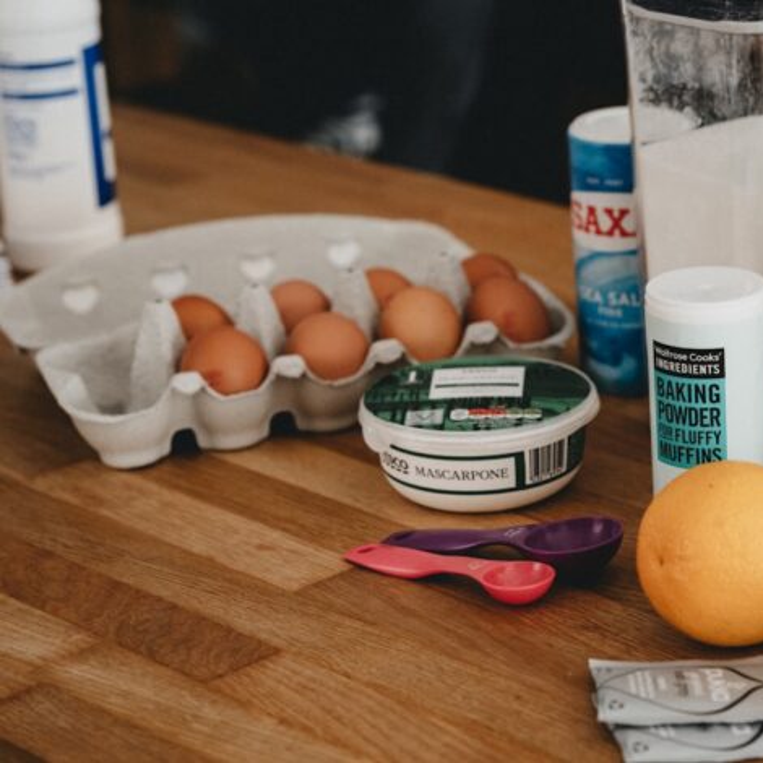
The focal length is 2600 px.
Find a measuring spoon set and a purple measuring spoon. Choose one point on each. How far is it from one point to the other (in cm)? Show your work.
Measuring spoon set: pixel (497, 575), depth ≈ 119.9 cm
Purple measuring spoon: pixel (531, 543), depth ≈ 122.1 cm
Offset across the image ≈ 2.1 cm
Depth offset = 122.1 − 119.9 = 2.2 cm
Distance = √(offset across the image² + depth offset²) = √(2.1² + 2.2²) = 3.0 cm
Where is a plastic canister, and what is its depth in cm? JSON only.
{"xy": [606, 249], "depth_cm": 139.5}
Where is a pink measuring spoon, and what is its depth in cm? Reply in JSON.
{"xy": [469, 567], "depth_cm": 120.7}
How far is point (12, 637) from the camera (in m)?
1.194
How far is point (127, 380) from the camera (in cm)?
141.4
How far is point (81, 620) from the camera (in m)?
1.204
